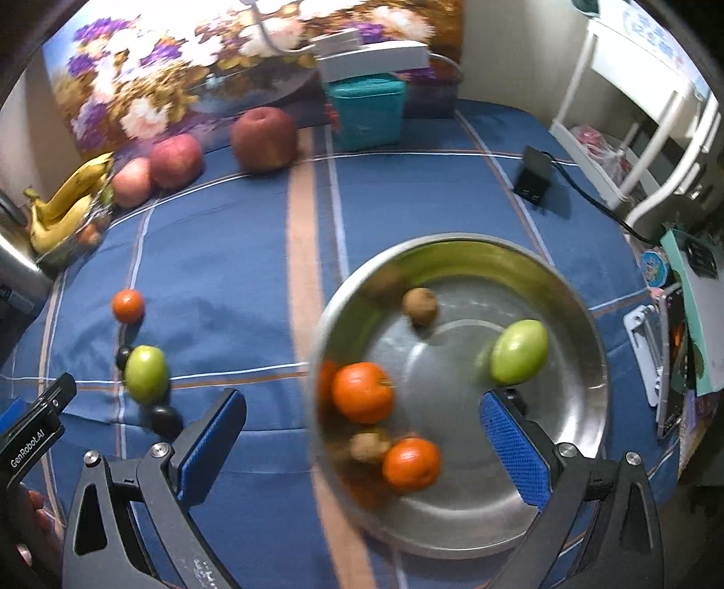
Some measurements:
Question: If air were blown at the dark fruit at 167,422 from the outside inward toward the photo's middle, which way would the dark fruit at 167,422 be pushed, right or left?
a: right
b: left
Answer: a

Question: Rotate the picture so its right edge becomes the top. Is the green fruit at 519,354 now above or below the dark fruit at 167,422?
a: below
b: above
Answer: b

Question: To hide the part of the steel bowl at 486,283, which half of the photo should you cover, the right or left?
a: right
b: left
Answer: a

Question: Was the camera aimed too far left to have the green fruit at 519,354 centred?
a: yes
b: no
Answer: a

